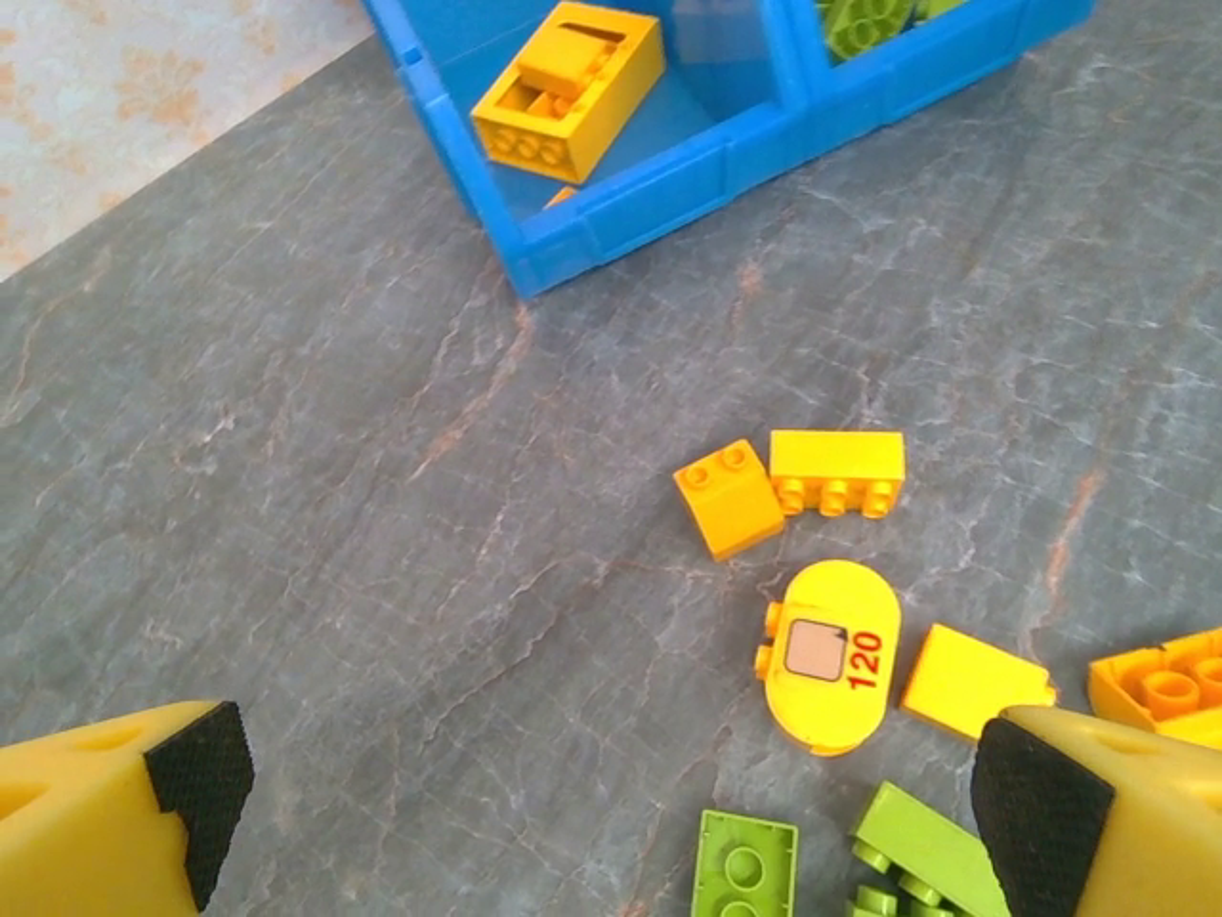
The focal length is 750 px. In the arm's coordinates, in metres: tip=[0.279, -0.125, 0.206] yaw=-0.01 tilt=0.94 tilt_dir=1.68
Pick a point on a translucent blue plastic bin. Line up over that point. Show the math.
Translucent blue plastic bin: pixel (749, 104)
Where the gripper would land: (709, 807)
Error right in the image ≈ 0.043 m
Error up in the image ≈ 0.300 m
Image right, in the arm's axes = (cos(yaw), sin(yaw)) = (cos(-0.01), sin(-0.01)) = (1.000, -0.010)
Image up, in the arm's axes = (-sin(yaw), cos(yaw)) = (0.010, 1.000)
Move = error right × image right + error up × image up = 0.043 × (1.000, -0.010) + 0.300 × (0.010, 1.000) = (0.046, 0.300) m
Target = tip + move = (0.279, -0.125) + (0.046, 0.300) = (0.325, 0.175) m
Length of the move = √(0.046² + 0.300²) = 0.304 m
Already lined up (within 0.02 m)? 0.304 ≥ 0.02, so no
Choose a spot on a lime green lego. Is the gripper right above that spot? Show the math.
Lime green lego: pixel (745, 854)
Where the gripper would land: (709, 807)
Error right in the image ≈ 0.011 m
Error up in the image ≈ -0.015 m
Image right, in the arm's axes = (cos(yaw), sin(yaw)) = (cos(-0.01), sin(-0.01)) = (1.000, -0.010)
Image up, in the arm's axes = (-sin(yaw), cos(yaw)) = (0.010, 1.000)
Move = error right × image right + error up × image up = 0.011 × (1.000, -0.010) + (-0.015) × (0.010, 1.000) = (0.011, -0.015) m
Target = tip + move = (0.279, -0.125) + (0.011, -0.015) = (0.290, -0.140) m
Length of the move = √(0.011² + (-0.015)²) = 0.019 m
Lined up (within 0.02 m)? 0.019 < 0.02, so yes
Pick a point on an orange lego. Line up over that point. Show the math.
Orange lego: pixel (728, 491)
Where the gripper would land: (709, 807)
Error right in the image ≈ 0.017 m
Error up in the image ≈ 0.108 m
Image right, in the arm's axes = (cos(yaw), sin(yaw)) = (cos(-0.01), sin(-0.01)) = (1.000, -0.010)
Image up, in the arm's axes = (-sin(yaw), cos(yaw)) = (0.010, 1.000)
Move = error right × image right + error up × image up = 0.017 × (1.000, -0.010) + 0.108 × (0.010, 1.000) = (0.018, 0.108) m
Target = tip + move = (0.279, -0.125) + (0.018, 0.108) = (0.297, -0.017) m
Length of the move = √(0.018² + 0.108²) = 0.109 m
Already lined up (within 0.02 m)? 0.109 ≥ 0.02, so no
